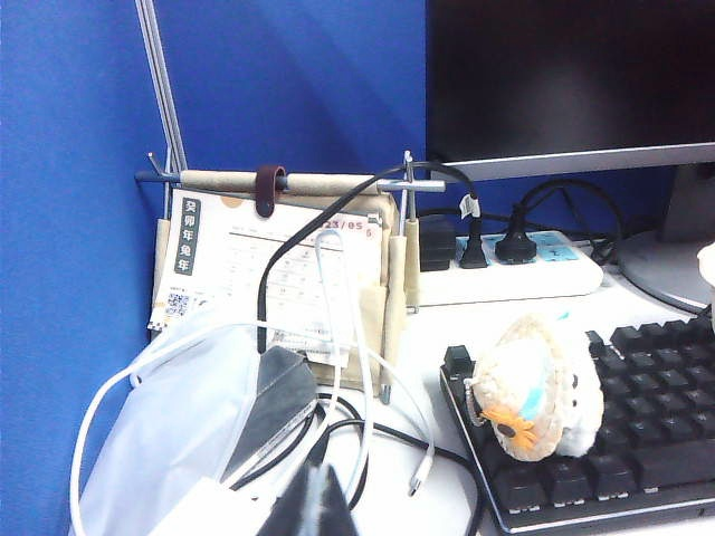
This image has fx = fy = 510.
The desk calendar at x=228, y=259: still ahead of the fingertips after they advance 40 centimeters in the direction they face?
No
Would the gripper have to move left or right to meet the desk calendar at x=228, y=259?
left
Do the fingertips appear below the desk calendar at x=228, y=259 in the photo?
Yes
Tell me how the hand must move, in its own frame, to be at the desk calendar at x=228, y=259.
Left 10.1 centimeters; down 10.4 centimeters; forward 28.1 centimeters
